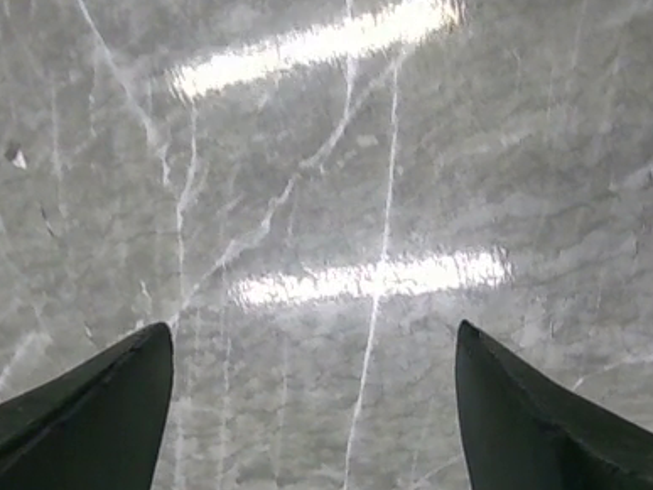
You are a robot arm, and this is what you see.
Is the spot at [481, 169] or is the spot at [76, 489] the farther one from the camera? spot at [481, 169]
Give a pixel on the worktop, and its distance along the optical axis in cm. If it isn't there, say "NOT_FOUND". [286, 108], 28.9 cm
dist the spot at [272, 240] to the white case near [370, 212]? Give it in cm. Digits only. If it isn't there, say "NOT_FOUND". NOT_FOUND
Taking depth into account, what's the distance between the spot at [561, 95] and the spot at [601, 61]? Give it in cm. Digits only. 1.8
